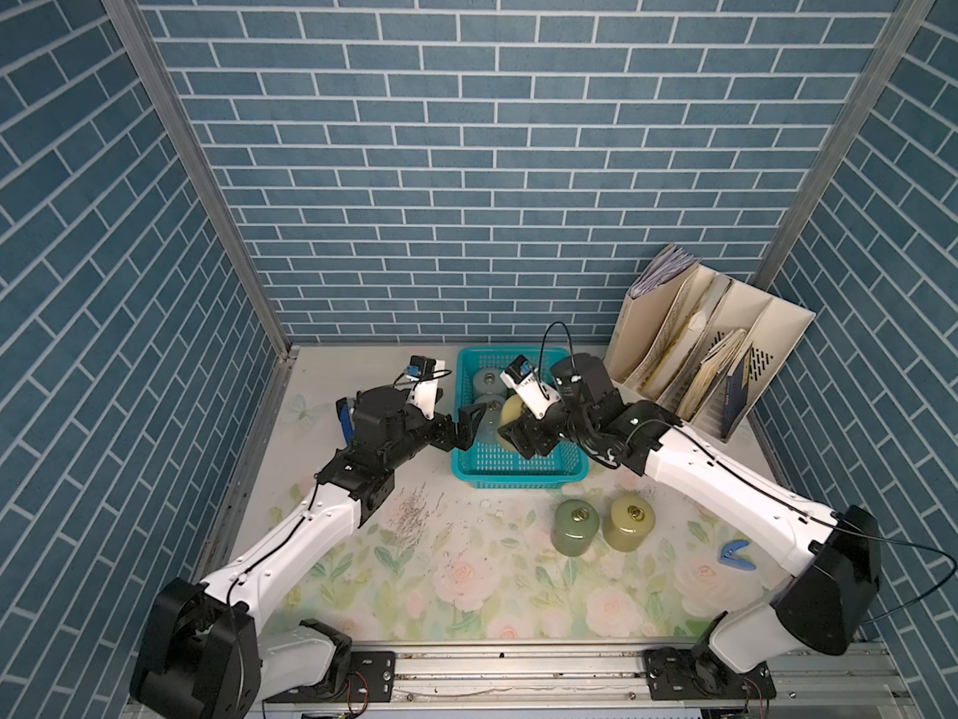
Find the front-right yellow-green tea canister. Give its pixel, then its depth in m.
(628, 523), 0.839 m
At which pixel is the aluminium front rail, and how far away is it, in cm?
(431, 700), 73.5 cm
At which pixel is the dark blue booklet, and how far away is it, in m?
(736, 399), 0.978 m
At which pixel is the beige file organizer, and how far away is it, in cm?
(706, 341), 109.7 cm
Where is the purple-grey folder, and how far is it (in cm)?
(673, 260), 99.1 cm
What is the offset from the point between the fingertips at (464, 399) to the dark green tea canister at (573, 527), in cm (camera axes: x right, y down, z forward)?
19.5, 23.3, 4.3
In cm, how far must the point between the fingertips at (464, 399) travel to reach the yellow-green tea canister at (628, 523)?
37.3
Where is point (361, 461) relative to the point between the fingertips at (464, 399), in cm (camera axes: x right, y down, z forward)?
-13.1, 8.0, -16.4
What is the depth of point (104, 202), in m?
0.68
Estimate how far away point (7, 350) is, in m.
0.54
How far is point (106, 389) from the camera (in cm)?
68.9
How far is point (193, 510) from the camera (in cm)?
89.5
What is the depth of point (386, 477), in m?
0.62
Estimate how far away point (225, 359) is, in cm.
101.0
